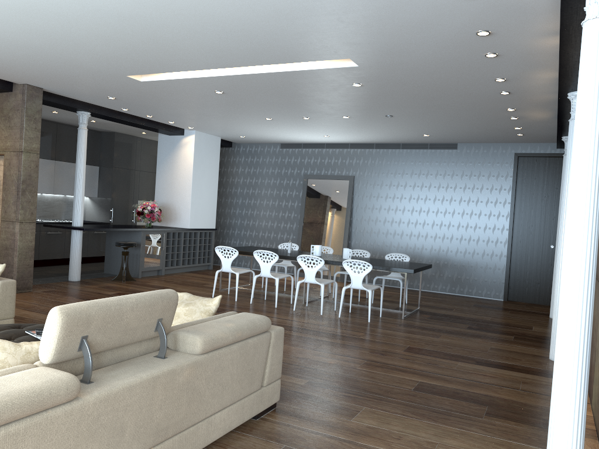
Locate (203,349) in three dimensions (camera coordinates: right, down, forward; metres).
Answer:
(-0.53, 0.69, 2.88)

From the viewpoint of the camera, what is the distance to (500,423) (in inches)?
147

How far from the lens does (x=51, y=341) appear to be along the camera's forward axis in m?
2.24

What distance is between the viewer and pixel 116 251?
9.98 m

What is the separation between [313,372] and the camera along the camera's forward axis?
4.65 metres

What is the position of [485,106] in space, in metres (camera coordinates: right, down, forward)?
(2.47, -1.58, 6.91)

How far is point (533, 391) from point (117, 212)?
9.98m

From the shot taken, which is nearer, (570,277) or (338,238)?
(570,277)

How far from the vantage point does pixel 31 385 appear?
1975 mm

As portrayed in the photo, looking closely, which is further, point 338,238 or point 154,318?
point 338,238

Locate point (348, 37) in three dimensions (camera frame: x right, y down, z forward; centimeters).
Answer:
(43, -166, 460)

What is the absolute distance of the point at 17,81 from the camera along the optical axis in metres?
7.26

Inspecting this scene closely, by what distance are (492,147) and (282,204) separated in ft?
15.3

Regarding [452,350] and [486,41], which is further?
[452,350]

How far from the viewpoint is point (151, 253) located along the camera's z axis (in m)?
9.99

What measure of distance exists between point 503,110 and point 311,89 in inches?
106

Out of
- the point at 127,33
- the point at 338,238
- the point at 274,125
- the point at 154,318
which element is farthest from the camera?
the point at 338,238

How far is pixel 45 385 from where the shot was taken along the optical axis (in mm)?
2005

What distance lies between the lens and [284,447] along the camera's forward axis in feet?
10.3

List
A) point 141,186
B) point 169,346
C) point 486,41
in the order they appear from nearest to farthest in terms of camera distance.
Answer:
point 169,346 → point 486,41 → point 141,186

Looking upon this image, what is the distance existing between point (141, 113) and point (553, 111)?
6602mm

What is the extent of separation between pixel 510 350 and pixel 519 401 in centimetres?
184

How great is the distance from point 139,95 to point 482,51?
4981 millimetres
